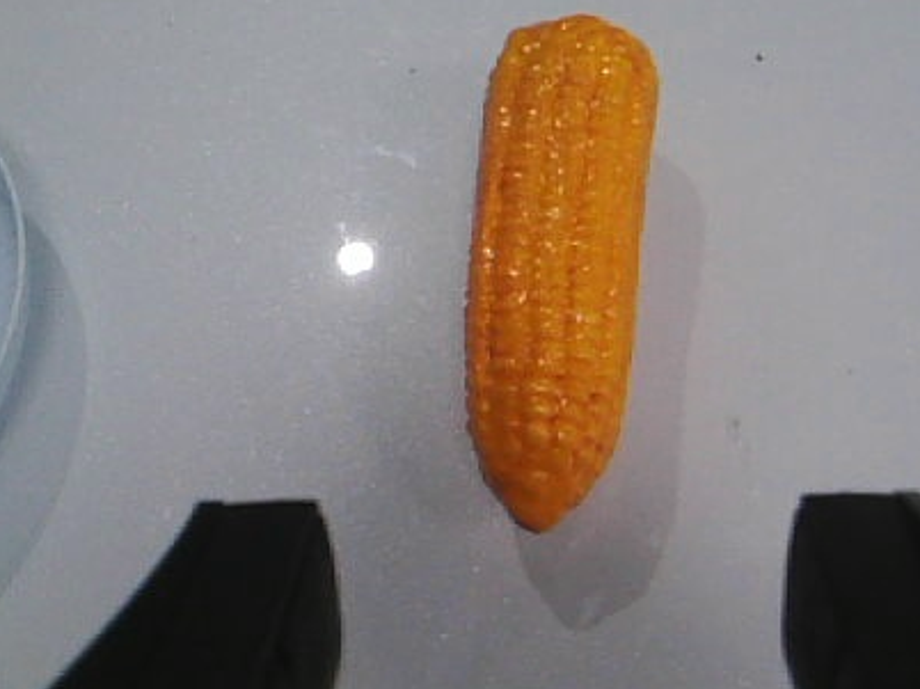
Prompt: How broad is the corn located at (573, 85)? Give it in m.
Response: approximately 0.041 metres

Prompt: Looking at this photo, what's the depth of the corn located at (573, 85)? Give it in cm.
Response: approximately 28.5 centimetres

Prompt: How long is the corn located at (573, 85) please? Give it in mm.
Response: approximately 134 millimetres

